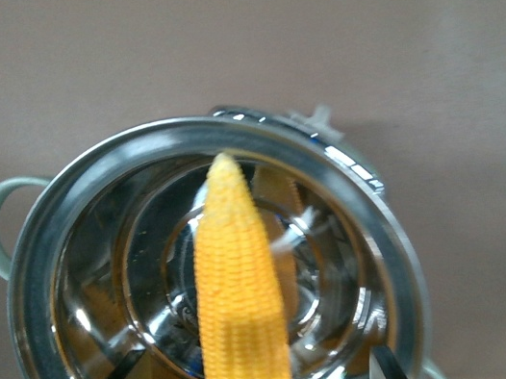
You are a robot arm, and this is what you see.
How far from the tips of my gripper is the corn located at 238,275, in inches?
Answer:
1.6
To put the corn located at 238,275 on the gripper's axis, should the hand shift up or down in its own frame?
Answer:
up
